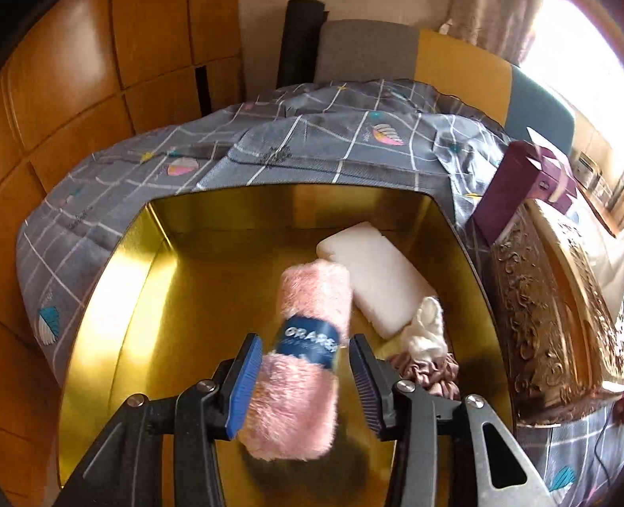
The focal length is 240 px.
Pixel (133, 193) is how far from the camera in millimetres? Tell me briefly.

The distance from the camera to pixel (133, 193) is 309 mm.

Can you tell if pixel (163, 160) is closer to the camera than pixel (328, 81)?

Yes.

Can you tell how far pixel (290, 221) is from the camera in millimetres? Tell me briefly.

Looking through the camera, pixel (290, 221) is about 232 mm away.

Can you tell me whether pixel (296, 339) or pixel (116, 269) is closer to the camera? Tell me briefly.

Between pixel (296, 339) and pixel (116, 269), the one that comes first in depth is pixel (296, 339).

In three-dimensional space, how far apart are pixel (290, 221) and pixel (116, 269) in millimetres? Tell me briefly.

The distance from pixel (290, 221) to pixel (116, 269) is 167 mm.

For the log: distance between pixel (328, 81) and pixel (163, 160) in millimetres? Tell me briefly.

The direct distance between pixel (328, 81) and pixel (163, 160) works out to 743 mm.

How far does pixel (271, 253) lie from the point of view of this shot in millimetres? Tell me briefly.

The camera is separated from pixel (271, 253) by 218 mm.

